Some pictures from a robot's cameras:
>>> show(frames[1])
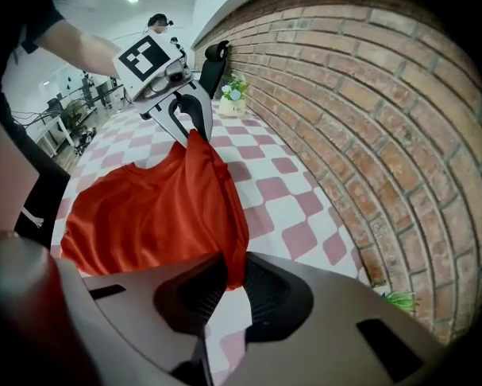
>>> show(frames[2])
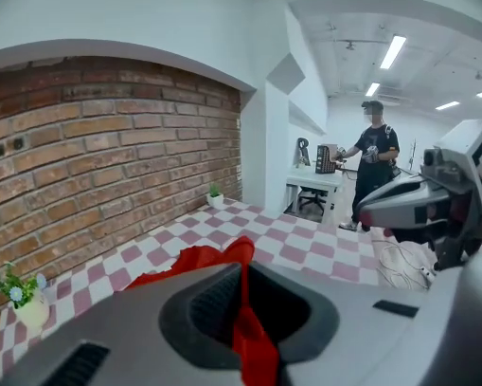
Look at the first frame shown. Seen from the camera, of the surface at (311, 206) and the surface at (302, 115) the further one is the surface at (302, 115).
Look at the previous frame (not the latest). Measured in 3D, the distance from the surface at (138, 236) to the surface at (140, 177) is 14.3 cm.
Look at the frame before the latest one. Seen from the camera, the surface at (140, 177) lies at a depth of 22.2 cm.
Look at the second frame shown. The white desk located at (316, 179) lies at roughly 122.9 cm from the camera.
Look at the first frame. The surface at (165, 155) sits 29.7 cm from the camera.
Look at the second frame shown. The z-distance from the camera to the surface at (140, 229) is 51.2 cm.
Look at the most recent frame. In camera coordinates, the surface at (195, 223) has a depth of 61.5 cm.
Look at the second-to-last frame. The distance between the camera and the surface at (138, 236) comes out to 15.1 cm.
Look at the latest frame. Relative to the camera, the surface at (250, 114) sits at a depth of 85.6 cm.
